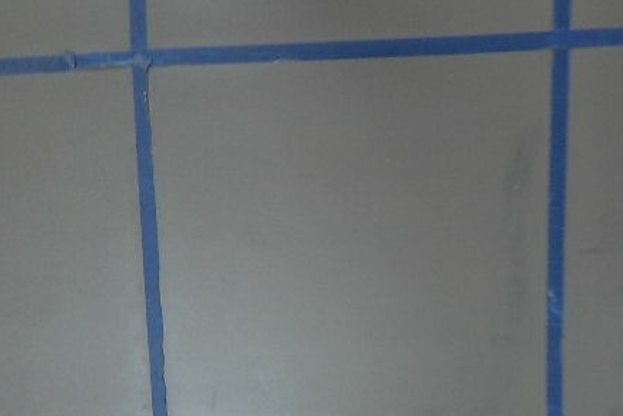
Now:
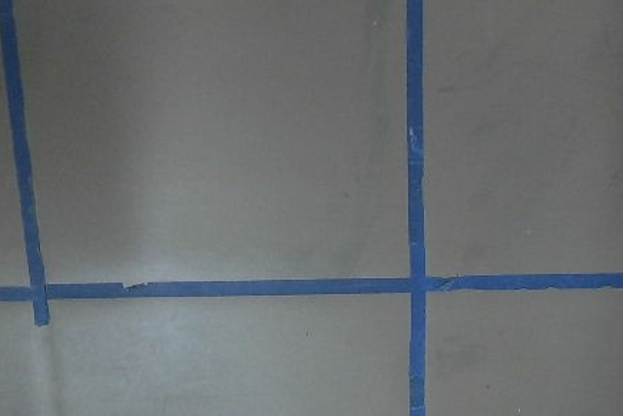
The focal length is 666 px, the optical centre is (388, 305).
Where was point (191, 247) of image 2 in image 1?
[319, 408]
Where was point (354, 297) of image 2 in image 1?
out of view
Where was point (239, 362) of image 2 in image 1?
out of view
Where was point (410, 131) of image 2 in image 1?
[549, 292]
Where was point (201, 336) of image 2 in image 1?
out of view
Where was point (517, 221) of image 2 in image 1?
out of view
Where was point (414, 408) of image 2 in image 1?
out of view
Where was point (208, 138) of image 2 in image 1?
[340, 300]
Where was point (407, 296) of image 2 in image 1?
out of view
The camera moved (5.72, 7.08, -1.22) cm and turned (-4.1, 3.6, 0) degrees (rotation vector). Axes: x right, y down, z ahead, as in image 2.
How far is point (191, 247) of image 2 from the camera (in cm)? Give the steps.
In image 1: (319, 408)
Lens distortion: small
Without the rotation = (319, 408) rotated by (4.1, -3.6, 0) degrees = (277, 360)
Shift in y = 360 - 247 = 113 px
Pixels from centre = 360 - 305 = 55 px
Depth = (focal length * move down - pixels from centre * move ahead) / shift = (666 * 7.08 - 55 * (-1.22)) / 113 = (4715.28 - (-67.1)) / 113 = 4782.38 / 113 = 42.3 cm
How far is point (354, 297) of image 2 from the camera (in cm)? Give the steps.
In image 1: out of view, so can't triangulate
Depth by eye ≈ 43.3 cm
